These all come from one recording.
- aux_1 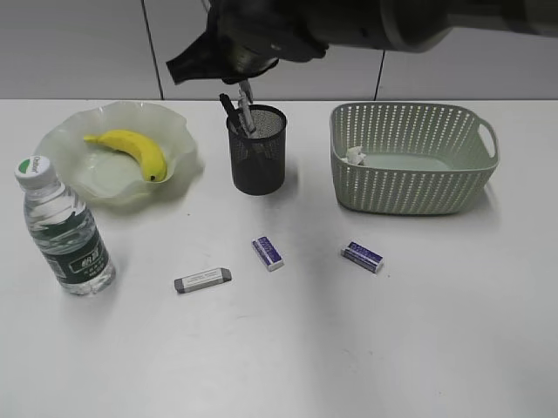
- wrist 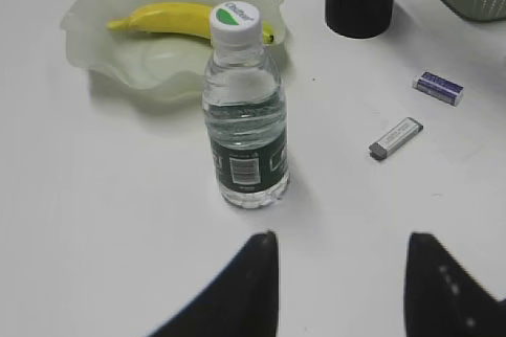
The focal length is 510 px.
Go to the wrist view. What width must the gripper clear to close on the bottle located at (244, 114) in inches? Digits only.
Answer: 2.2
